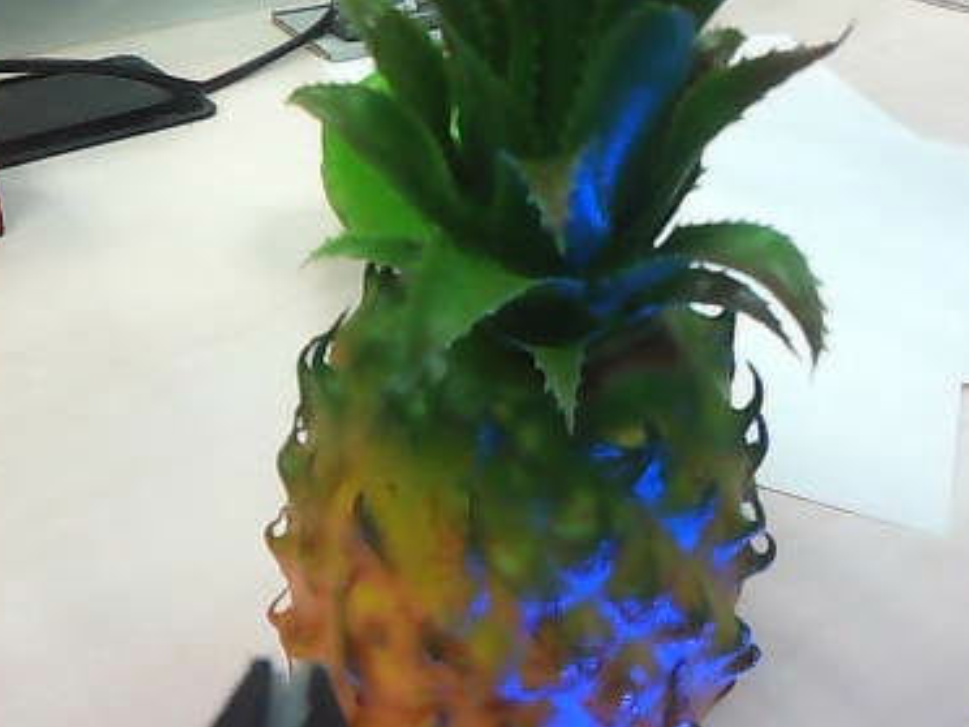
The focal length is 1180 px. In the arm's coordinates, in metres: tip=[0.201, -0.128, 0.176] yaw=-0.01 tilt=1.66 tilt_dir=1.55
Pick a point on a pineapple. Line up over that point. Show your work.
Pineapple: at (517, 538)
Going straight down, the gripper lands: below the picture
Gap right in the picture ≈ 0.024 m
Gap up in the picture ≈ 0.090 m
Picture right, in the arm's axes = (cos(yaw), sin(yaw)) = (cos(-0.01), sin(-0.01)) = (1.000, -0.010)
Picture up, in the arm's axes = (-sin(yaw), cos(yaw)) = (0.010, 1.000)
Move = gap right × picture right + gap up × picture up = 0.024 × (1.000, -0.010) + 0.090 × (0.010, 1.000) = (0.025, 0.090) m
Target = tip + move = (0.201, -0.128) + (0.025, 0.090) = (0.226, -0.038) m
Distance to move = √(0.025² + 0.090²) = 0.093 m
Lined up before the move (within 0.02 m)? 0.093 ≥ 0.02, so no
